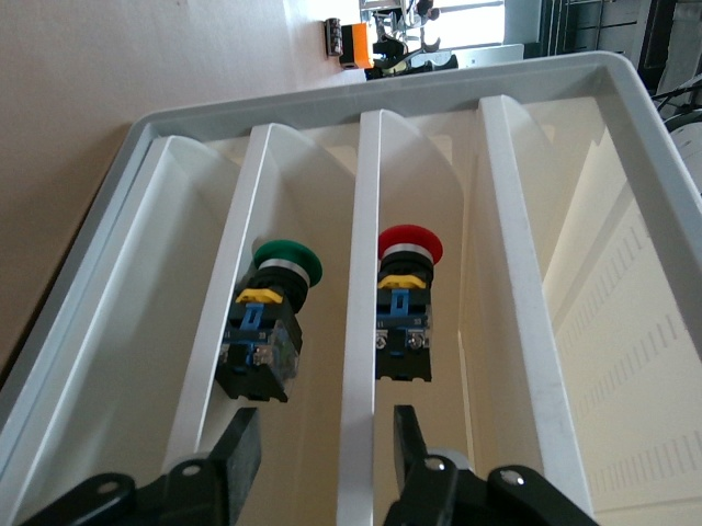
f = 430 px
Is it more than 7 cm from the camera to the drawer at (516, 330)? Answer yes or no.
=> yes
Is it more than 30 cm from the camera to the green-capped button at (269, 322)? Answer yes or no.
=> no
Is it more than 100 cm from the camera to the point at (297, 29)? Answer yes or no.
=> no
Is it more than 20 cm from the camera to the point at (426, 430)? Answer yes or no.
=> yes
Is it more than 60 cm from the camera to the point at (388, 204)? Answer yes or no.
=> no
Is it more than 60 cm from the camera to the point at (624, 324)? Answer yes or no.
=> no
